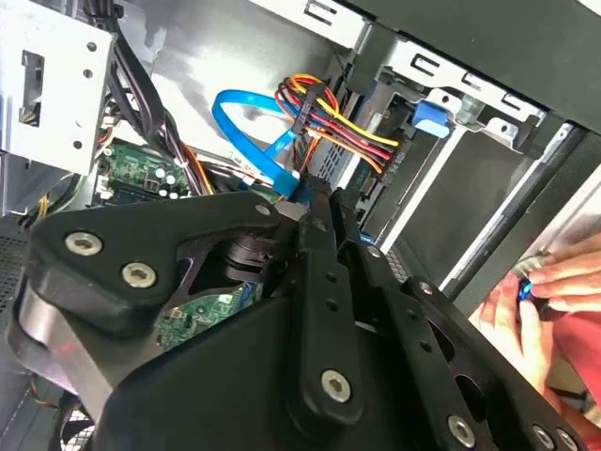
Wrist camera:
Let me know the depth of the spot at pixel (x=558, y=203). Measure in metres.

The depth is 0.185 metres.

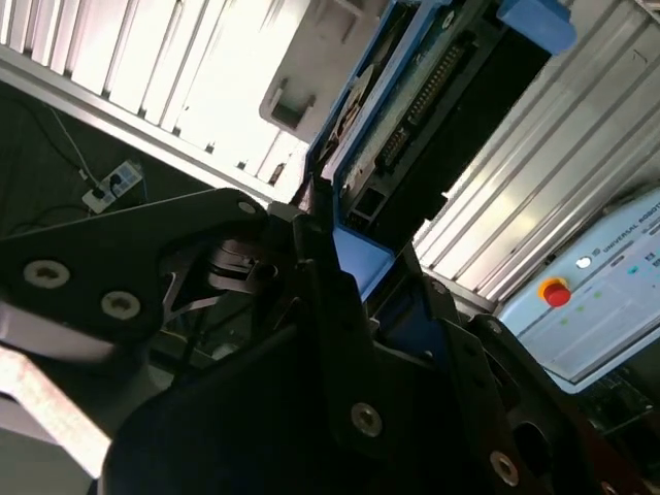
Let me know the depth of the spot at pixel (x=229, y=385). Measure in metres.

The depth is 0.067 metres.

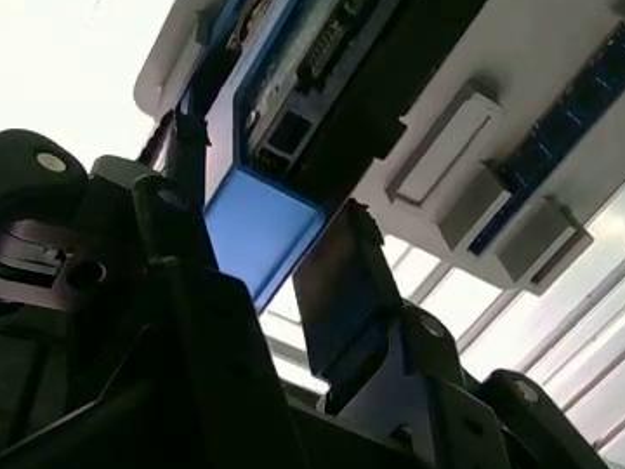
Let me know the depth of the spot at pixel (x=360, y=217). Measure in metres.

The depth is 0.151 metres.

